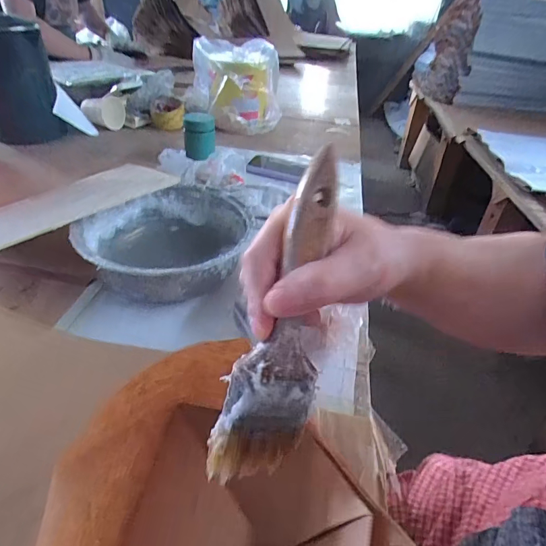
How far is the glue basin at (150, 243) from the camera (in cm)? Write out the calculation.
Opposite edges: (97, 272), (250, 215)
Real size across the line of sight ~ 21.4 cm
Size in pixels = sqrt((250 - 97)**2 + (272 - 215)**2) = 163 px
Focal length ~ 390 px
Depth = focal length * real size / size in pixels = 390 * 21.4 / 163 = 51.2 cm
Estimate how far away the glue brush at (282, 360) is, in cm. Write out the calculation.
Opposite edges: (326, 145), (247, 475)
Real size across the line of sight ~ 17.4 cm
Size in pixels = sqrt((326 - 247)**2 + (475 - 145)**2) = 339 px
Depth = focal length * real size / size in pixels = 390 * 17.4 / 339 = 20.0 cm
